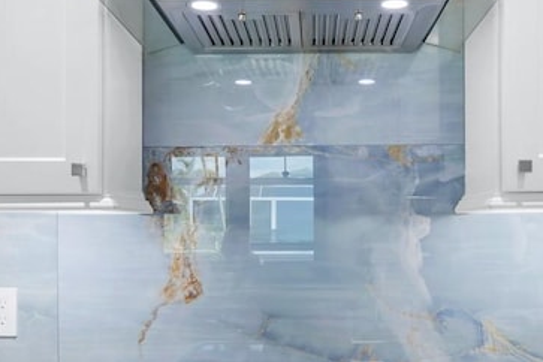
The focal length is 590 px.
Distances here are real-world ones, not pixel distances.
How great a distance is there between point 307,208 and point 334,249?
128 mm

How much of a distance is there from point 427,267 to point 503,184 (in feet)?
1.30

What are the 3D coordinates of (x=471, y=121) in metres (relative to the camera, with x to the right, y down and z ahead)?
(0.49, -0.14, 1.43)

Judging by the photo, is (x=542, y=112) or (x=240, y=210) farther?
(x=240, y=210)

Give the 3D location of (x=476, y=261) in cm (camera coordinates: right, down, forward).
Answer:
(54, 21, 150)

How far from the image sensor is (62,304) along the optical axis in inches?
61.2

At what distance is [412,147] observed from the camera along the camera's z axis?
5.06 feet

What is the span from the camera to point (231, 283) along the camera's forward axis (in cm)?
154

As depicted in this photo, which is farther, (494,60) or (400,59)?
(400,59)

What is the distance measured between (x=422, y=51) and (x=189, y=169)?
0.69 m

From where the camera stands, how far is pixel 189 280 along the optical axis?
1549mm

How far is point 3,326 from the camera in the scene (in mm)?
1561

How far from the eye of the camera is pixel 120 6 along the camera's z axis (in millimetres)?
1319

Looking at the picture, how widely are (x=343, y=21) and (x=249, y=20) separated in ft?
0.69

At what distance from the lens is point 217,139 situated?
1.59m

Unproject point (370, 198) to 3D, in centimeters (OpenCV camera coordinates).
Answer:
(26, 5, 154)

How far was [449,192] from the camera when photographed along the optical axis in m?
1.52

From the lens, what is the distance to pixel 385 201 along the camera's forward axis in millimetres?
1534

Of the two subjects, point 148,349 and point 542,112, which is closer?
point 542,112

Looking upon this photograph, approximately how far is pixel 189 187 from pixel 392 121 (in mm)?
566

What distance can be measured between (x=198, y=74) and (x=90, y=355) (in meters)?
0.79
